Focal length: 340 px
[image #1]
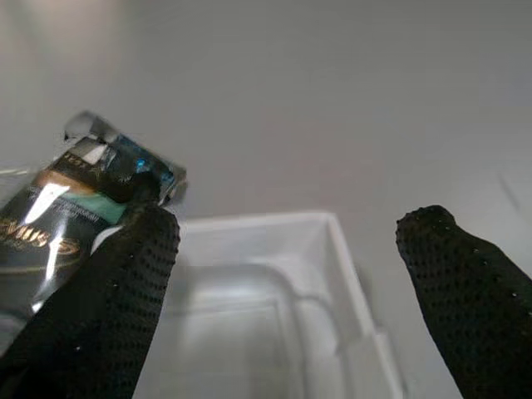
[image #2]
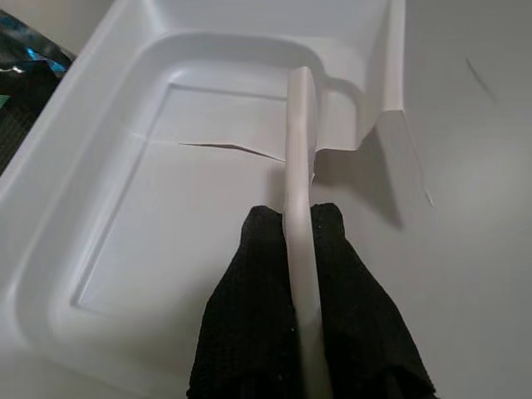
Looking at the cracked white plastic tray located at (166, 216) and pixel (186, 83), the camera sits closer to the cracked white plastic tray located at (166, 216).
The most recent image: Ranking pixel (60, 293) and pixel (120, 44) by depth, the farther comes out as pixel (120, 44).
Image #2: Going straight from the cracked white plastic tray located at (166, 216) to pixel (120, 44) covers 10.8 cm.
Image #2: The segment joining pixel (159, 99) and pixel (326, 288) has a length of 18.4 cm.
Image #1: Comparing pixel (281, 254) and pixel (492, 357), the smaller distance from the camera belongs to pixel (492, 357).
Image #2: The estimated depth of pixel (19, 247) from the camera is 15.6 cm.
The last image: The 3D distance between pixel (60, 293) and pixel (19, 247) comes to 3.0 cm.
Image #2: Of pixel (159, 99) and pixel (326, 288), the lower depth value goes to pixel (326, 288).
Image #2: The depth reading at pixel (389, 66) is 16.5 cm.
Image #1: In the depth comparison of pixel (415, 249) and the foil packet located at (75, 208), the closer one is pixel (415, 249).
